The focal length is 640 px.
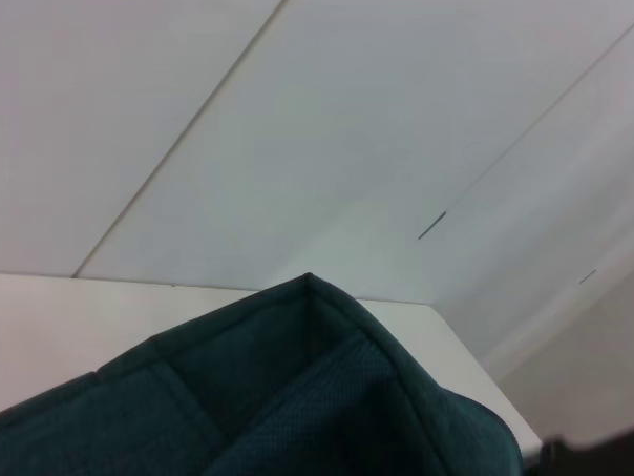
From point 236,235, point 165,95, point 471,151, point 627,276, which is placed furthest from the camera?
point 627,276

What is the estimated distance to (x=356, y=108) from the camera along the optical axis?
1.531ft

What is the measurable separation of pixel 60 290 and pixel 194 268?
0.382 feet

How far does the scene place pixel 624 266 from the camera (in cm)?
137.7

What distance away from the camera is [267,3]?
0.352 metres

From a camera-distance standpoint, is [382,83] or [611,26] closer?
[382,83]

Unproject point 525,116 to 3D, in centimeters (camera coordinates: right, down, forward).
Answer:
(19.8, -11.6, 61.3)

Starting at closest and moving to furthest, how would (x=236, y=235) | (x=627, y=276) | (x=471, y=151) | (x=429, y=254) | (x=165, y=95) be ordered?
(x=165, y=95) → (x=236, y=235) → (x=471, y=151) → (x=429, y=254) → (x=627, y=276)

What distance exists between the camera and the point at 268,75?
39.4 centimetres

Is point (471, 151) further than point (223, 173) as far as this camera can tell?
Yes

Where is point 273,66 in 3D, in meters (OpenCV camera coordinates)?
(-0.027, -0.105, 0.392)

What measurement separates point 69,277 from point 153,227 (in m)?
0.067

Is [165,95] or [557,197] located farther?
[557,197]

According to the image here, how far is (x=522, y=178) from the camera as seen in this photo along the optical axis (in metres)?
0.726

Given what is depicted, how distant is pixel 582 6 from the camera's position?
1.701ft

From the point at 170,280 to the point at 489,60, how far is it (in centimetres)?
30.9

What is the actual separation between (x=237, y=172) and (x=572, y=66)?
0.336 m

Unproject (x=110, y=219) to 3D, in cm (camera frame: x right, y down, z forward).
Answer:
(-13.6, -1.3, 42.4)

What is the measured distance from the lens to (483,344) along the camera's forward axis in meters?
1.240

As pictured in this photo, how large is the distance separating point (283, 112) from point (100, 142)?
12.2cm

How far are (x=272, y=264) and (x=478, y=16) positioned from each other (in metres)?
0.273

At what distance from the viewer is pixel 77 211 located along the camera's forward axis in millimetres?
402

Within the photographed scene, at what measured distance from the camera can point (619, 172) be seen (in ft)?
2.905
